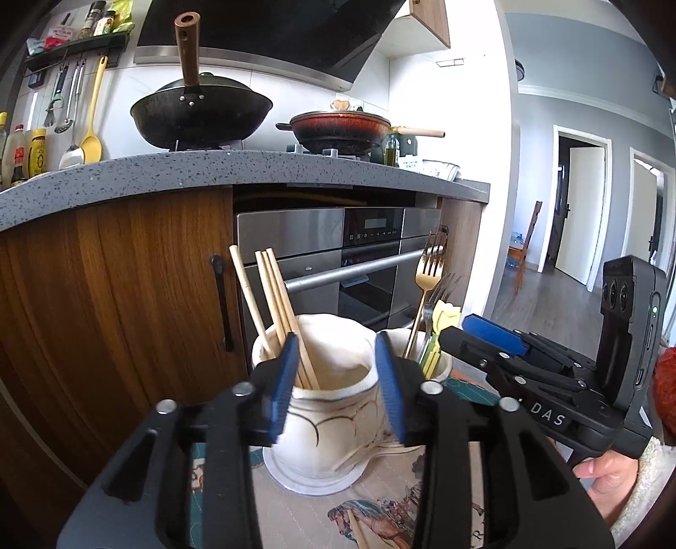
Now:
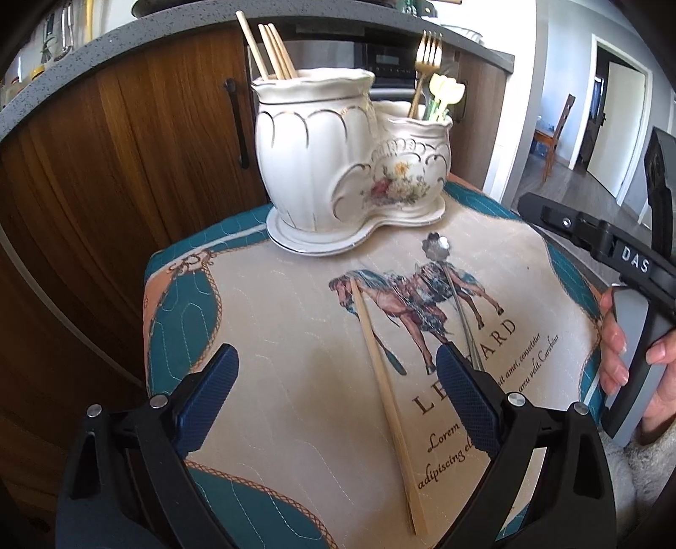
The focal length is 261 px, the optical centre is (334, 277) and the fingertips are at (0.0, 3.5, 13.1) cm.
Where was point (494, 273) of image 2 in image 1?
[477, 478]
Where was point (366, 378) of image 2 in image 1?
out of view
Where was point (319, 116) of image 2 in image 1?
[330, 422]
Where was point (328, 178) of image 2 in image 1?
[334, 460]
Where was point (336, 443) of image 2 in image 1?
out of view
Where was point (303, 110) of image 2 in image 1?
[315, 416]
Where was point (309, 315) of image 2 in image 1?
[312, 543]
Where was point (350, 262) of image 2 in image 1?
[346, 492]
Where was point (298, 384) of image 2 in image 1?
out of view
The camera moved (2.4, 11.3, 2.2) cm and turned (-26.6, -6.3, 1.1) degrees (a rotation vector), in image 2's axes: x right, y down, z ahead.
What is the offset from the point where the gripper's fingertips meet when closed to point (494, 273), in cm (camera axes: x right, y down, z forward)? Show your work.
Match in image 1: (477, 478)
Lens distortion: too large to triangulate
Estimated depth ≈ 21.6 cm
Right of the camera ≈ 15.3 cm
Down from the camera ≈ -0.3 cm
From the fingertips = (right, down, depth) - fingertips = (15.3, -0.3, 21.6) - (0.0, 3.5, 13.1) = (15.3, -3.8, 8.5) cm
If I closed now, would that point be between the fingertips? no
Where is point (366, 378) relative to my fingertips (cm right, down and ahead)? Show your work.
Match in image 1: out of view, so can't triangulate
Estimated depth ≈ 15.9 cm
Right of the camera ≈ 2.0 cm
Down from the camera ≈ 6.5 cm
From the fingertips = (right, down, depth) - fingertips = (2.0, 6.5, 15.9) - (0.0, 3.5, 13.1) = (2.0, 3.0, 2.8) cm
If I closed now, would that point be between the fingertips? no
